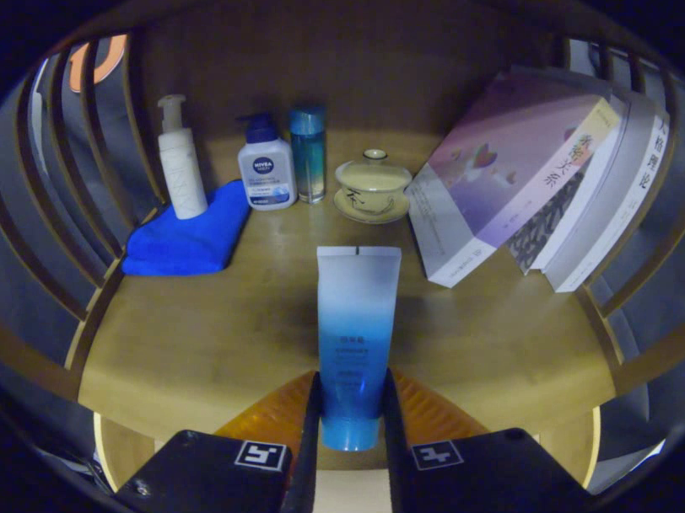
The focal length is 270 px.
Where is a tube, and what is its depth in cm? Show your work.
Position in the image: (356, 329)
Opposite edges: (319, 349), (389, 348)
Span in the image = √((389 − 319)² + (349 − 348)²) = 70 px
Physical span ≈ 3.2 cm
Distance = focal length × physical span / span in the image = 270 × 3.2 / 70 = 12.3 cm
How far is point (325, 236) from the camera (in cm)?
28.3
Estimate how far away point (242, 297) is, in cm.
22.1
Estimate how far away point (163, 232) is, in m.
0.244
